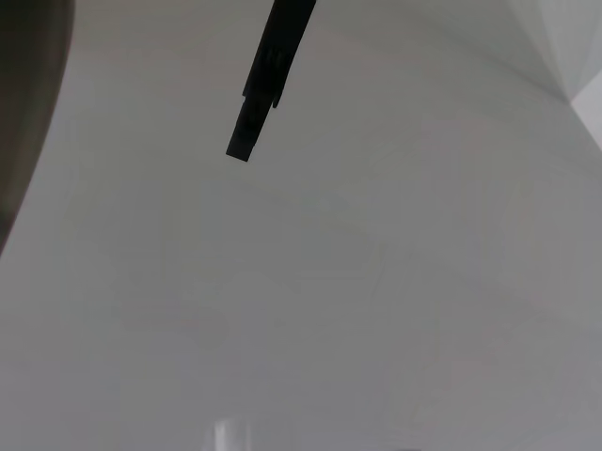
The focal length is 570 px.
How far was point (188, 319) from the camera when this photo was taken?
409 millimetres

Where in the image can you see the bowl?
(23, 113)

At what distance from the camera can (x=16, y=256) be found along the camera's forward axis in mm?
383

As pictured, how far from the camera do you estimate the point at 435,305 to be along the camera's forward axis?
1.500 ft

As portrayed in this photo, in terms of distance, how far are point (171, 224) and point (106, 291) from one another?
6.6cm

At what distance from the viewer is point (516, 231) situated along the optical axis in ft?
1.602

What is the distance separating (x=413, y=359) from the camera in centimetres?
43.8

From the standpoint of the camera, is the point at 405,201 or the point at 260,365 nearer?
the point at 260,365

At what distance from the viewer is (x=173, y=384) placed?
392 millimetres

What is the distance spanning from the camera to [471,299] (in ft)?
1.527

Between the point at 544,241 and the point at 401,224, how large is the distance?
129mm

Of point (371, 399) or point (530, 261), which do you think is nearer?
point (371, 399)

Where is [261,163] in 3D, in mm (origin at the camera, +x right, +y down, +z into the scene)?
(-36, -50, 449)

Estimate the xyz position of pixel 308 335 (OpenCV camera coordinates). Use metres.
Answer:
(0.000, 0.082, 0.426)

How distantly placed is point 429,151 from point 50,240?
0.301m

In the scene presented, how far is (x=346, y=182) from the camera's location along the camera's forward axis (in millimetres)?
464

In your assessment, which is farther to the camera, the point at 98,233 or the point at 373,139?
the point at 373,139

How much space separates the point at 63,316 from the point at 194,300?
0.284ft
